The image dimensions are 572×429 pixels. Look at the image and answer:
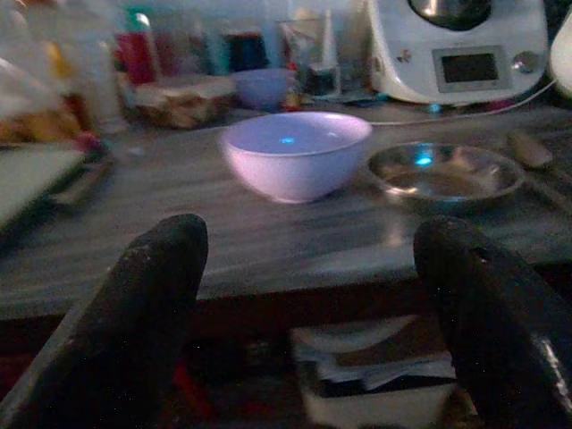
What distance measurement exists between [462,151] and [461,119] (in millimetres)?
241

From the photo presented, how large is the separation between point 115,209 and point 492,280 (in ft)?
1.172

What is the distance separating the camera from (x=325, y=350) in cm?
66.2

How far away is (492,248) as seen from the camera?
0.074m

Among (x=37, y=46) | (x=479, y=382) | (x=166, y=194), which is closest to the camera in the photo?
(x=479, y=382)

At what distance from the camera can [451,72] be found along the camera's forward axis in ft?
1.901

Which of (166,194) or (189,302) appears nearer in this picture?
(189,302)

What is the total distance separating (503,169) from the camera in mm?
320

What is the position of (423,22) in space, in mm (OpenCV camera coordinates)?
(226, -321, 607)

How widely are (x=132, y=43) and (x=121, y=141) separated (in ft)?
0.679

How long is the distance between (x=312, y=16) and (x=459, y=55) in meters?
0.314

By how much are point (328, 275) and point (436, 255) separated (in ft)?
0.576

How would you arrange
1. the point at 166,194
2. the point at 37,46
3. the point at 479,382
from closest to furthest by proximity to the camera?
the point at 479,382 < the point at 166,194 < the point at 37,46

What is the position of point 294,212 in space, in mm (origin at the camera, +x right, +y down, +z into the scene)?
(5, -1, 328)

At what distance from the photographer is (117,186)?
40.8cm

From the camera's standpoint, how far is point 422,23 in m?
0.606

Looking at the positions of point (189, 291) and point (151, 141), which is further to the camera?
point (151, 141)

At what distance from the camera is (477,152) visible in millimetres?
341

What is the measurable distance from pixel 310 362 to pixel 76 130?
21.70 inches

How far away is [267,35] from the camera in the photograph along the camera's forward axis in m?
0.768

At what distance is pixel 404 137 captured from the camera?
0.502 metres

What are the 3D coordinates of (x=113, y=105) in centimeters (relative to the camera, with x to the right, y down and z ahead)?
(-31.2, -19.2, 64.4)
